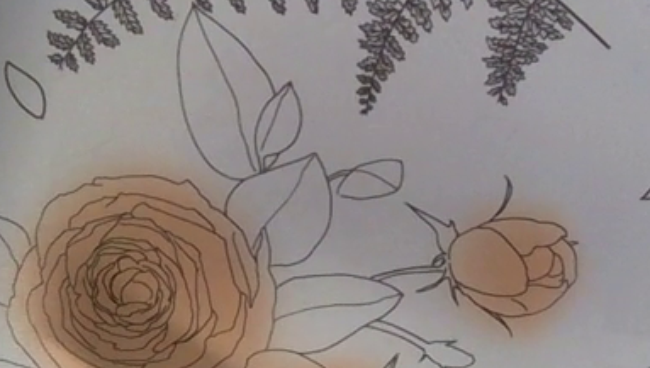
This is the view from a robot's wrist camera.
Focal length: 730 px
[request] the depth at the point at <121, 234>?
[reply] 0.110m
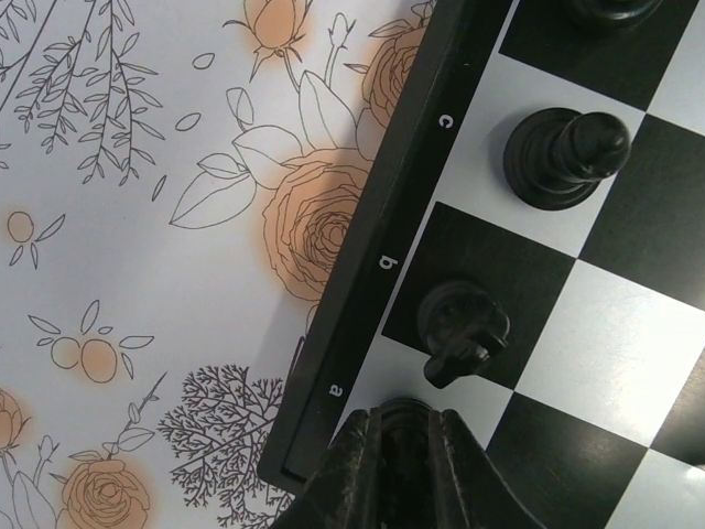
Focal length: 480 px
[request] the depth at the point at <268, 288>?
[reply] 0.127m
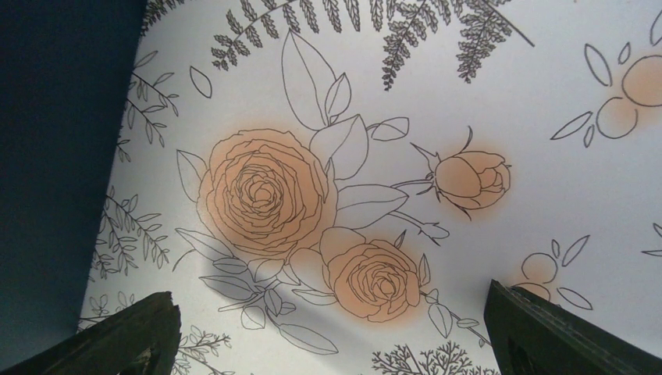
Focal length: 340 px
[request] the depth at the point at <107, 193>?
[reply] 0.104m
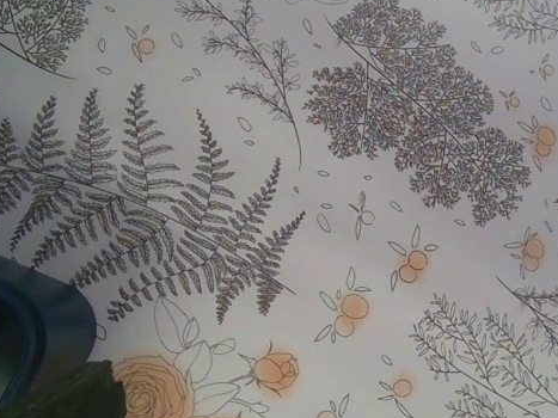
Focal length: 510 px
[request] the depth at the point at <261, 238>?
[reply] 0.238m
